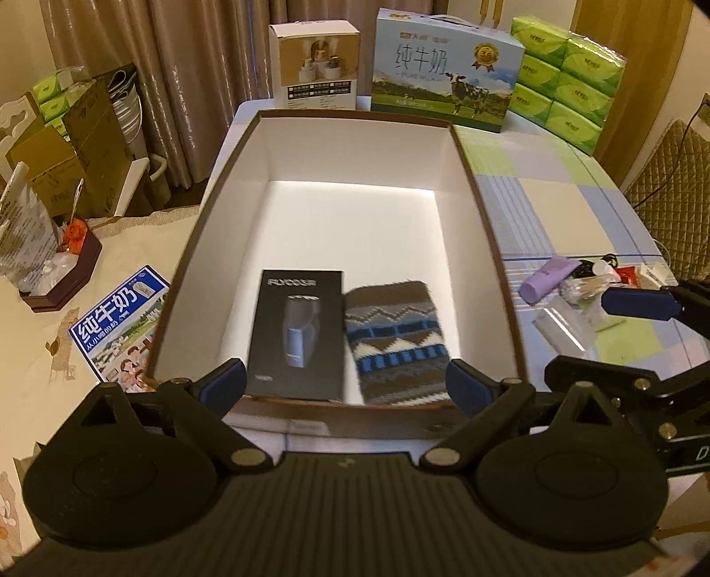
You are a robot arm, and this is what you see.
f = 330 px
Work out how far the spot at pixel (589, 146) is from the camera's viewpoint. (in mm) 559 millimeters.
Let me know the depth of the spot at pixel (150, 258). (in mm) 713 millimeters.
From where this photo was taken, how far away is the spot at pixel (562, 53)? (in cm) 45.9 centimeters.
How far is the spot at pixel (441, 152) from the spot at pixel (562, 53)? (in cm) 45.7 centimeters.
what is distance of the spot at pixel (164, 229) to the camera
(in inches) 30.4 inches.
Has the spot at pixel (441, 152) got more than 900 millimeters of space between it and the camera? No.
